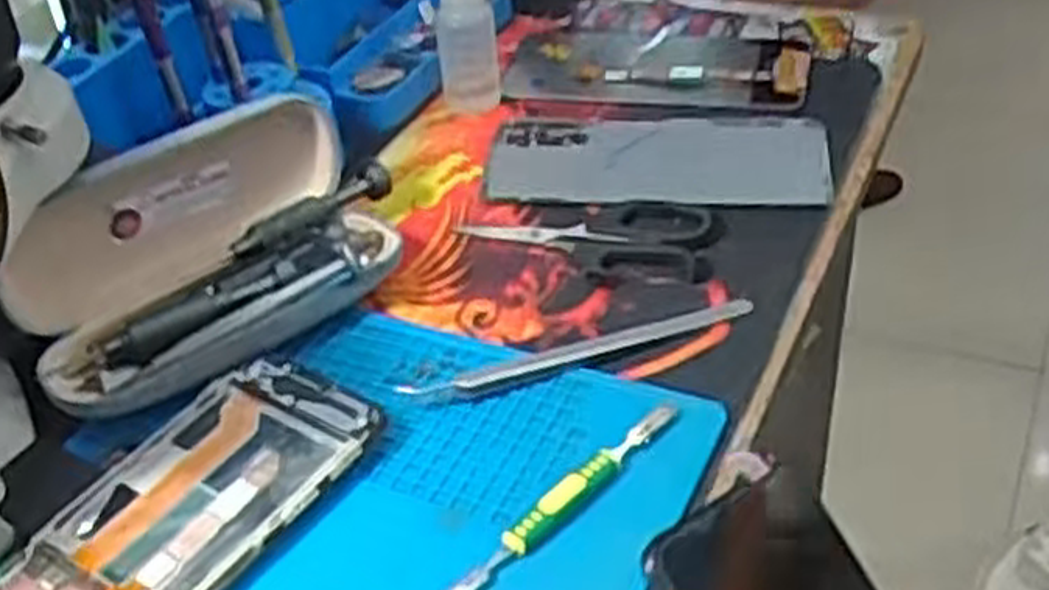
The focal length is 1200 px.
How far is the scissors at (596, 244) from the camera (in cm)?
53.2
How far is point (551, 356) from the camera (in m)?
0.470
